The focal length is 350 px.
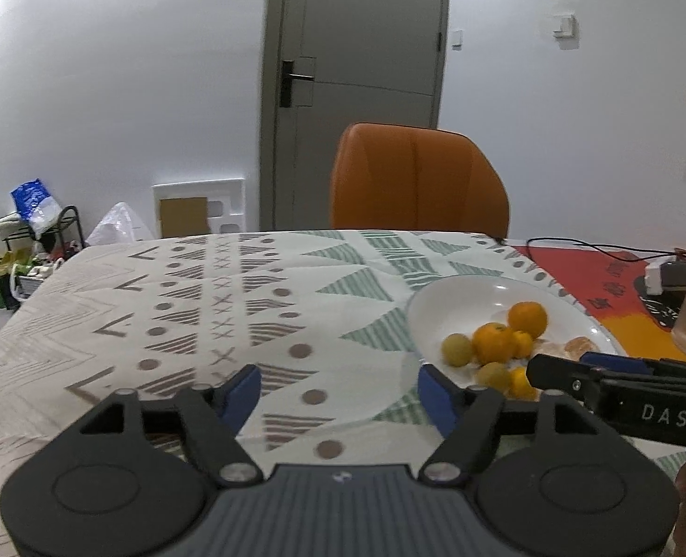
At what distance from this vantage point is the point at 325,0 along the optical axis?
1239 millimetres

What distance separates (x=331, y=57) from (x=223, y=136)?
62.8cm

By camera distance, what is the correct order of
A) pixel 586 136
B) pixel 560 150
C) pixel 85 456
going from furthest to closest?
pixel 560 150, pixel 586 136, pixel 85 456

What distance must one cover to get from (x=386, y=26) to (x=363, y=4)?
6.53 inches

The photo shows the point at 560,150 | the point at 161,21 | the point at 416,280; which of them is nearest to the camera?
the point at 416,280

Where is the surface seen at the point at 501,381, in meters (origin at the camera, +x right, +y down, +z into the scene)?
(0.120, 0.078, 0.235)

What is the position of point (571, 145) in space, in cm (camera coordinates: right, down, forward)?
(71.5, -42.3, 85.4)

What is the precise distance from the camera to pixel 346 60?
1413 millimetres

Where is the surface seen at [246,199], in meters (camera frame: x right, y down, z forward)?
(-0.472, -0.388, 1.630)

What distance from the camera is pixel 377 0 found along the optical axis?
4.197 ft

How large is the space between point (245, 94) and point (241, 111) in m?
0.083

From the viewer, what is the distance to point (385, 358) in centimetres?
27.9

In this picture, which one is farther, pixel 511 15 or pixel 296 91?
pixel 296 91

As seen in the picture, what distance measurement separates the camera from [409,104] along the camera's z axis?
157.6 cm

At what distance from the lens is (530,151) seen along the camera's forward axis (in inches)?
41.44

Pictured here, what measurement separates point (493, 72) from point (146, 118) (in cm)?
155.1

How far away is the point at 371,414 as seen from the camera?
0.756 feet

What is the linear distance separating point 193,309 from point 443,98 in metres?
1.711

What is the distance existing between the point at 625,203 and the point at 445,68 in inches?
47.32

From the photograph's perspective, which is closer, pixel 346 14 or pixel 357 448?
pixel 357 448

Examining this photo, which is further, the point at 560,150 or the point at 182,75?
the point at 182,75

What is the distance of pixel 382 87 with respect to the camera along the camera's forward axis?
1509 mm

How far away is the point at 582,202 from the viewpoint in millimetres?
855
